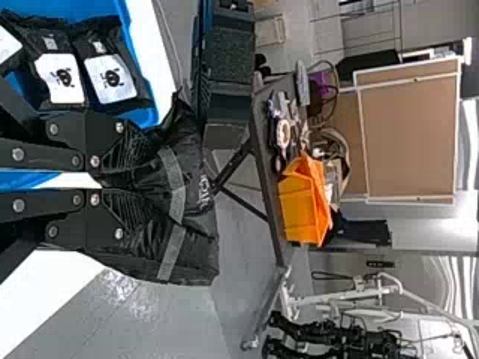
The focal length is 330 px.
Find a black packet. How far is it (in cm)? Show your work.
Pixel: (117, 89)
Edge pixels: (85, 73), (132, 58)
Size in pixels = √((132 − 85)² + (73 − 58)²) = 49 px
Physical size ≈ 7.1 cm
Distance = focal length × physical size / size in pixels = 330 × 7.1 / 49 = 47.8 cm
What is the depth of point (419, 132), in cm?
319.1
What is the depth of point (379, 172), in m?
3.458
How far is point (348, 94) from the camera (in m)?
3.243
